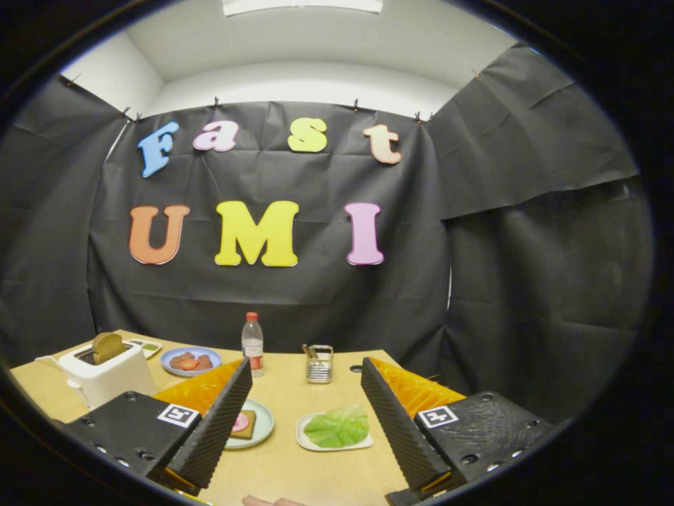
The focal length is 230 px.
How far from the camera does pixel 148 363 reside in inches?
18.25

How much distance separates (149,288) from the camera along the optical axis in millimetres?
774

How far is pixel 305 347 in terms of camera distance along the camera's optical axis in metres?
0.539

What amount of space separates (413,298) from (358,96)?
135.9 centimetres

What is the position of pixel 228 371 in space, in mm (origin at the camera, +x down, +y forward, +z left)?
(83, 111, 65)

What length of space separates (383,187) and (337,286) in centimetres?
58.6

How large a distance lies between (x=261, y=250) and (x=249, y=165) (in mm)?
468

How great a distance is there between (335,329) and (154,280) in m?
0.880

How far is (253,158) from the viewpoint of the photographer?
0.956 meters

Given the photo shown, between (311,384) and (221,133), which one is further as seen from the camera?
(221,133)

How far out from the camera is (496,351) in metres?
0.653

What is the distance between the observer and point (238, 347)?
2.850ft

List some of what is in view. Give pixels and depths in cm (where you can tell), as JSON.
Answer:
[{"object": "white toaster", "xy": [106, 374]}, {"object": "pale green plate", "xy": [263, 428]}, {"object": "small metal holder", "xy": [319, 363], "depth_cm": 60.0}, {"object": "small white tray", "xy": [304, 439]}, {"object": "leafy greens", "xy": [337, 427], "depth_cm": 33.1}, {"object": "brown bread slice", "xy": [108, 346]}]

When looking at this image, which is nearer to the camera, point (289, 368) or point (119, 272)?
point (289, 368)

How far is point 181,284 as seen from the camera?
83.2cm

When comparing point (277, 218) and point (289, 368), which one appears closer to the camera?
point (289, 368)

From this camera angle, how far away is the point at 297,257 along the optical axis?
0.981 metres

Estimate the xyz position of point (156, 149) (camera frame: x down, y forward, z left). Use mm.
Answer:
(-649, 804, 930)
